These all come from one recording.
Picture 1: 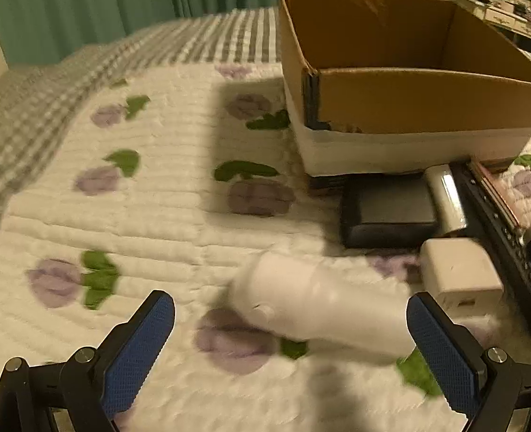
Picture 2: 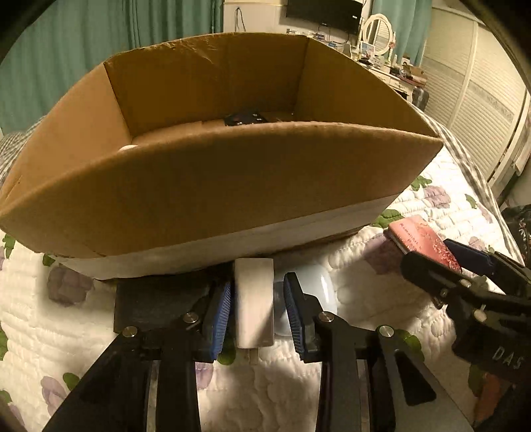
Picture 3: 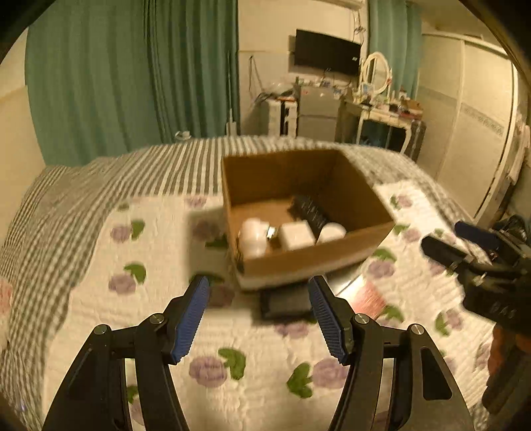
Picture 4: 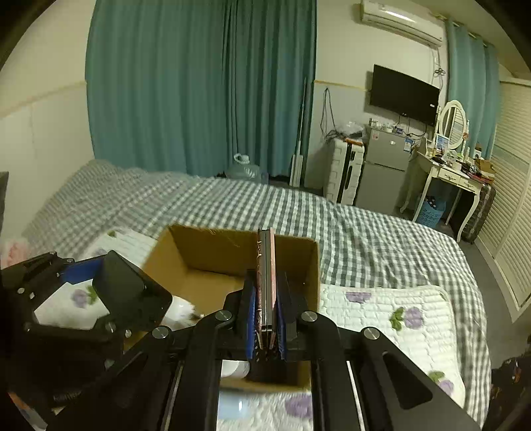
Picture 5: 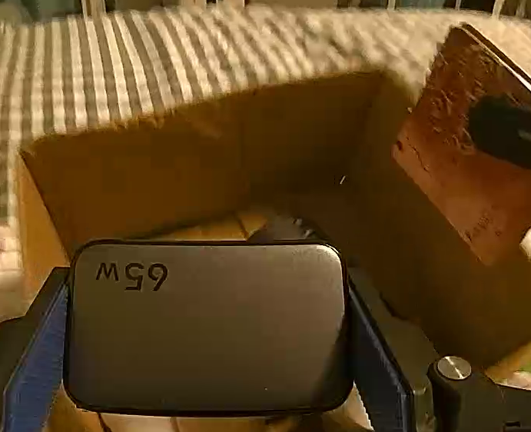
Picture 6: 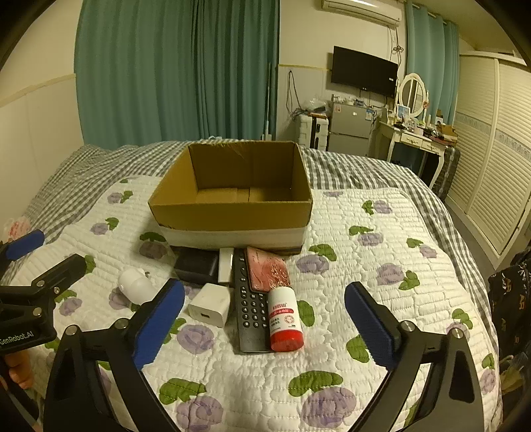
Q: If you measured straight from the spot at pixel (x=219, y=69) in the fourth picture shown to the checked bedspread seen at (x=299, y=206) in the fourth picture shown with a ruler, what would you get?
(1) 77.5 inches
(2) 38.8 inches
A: 1
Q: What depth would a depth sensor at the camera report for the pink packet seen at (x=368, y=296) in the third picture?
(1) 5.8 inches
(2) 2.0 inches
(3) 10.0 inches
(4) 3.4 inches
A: 3
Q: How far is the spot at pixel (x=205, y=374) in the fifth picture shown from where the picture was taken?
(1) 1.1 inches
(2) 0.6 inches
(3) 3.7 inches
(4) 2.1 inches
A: 3
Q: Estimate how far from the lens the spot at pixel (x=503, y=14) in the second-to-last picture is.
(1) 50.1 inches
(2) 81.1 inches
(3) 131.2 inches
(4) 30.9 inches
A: 2
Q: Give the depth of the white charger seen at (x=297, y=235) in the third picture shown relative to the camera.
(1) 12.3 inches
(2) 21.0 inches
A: 1
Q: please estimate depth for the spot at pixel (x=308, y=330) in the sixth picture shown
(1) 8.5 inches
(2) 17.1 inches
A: 1
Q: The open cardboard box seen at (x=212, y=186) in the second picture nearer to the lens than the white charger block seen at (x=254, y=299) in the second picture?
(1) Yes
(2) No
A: 1
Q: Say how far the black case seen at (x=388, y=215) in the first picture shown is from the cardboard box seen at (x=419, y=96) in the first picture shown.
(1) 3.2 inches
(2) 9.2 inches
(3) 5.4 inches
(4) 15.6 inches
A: 1
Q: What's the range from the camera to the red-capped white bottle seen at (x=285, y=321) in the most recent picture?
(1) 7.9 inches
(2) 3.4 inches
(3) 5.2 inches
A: 1
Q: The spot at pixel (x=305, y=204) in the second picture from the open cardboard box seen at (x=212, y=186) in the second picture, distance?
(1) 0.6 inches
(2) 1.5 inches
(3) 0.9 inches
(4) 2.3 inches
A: 2
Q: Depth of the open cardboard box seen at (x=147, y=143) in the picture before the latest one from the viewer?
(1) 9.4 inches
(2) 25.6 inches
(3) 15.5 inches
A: 1
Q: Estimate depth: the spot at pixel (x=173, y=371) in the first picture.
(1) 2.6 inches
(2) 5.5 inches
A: 2
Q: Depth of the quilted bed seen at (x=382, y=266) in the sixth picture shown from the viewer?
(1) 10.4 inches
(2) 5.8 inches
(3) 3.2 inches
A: 1
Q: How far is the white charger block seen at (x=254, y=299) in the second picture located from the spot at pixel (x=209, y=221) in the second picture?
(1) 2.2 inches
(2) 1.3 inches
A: 1
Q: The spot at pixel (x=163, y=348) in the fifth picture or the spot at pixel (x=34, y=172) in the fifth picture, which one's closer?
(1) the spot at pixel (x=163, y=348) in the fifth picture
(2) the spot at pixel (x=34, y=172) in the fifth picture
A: 1
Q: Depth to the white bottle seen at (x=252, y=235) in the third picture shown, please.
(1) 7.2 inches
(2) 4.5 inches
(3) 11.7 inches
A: 3
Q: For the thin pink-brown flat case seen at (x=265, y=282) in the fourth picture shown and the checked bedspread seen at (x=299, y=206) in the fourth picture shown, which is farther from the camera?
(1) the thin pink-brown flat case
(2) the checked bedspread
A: 2
